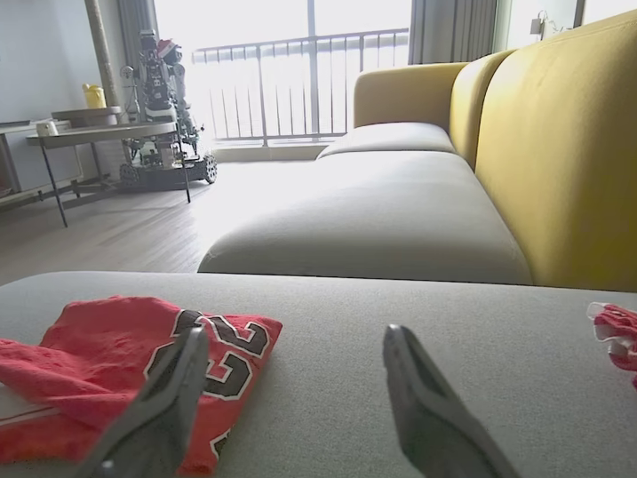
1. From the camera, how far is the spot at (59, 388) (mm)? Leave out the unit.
295
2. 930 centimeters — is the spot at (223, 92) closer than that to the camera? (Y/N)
Y.
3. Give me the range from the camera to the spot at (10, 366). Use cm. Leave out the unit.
30.7
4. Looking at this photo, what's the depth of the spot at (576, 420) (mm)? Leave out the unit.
291
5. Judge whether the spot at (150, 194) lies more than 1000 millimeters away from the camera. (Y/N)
Y.
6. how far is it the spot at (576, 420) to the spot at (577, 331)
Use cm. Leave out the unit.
12.4
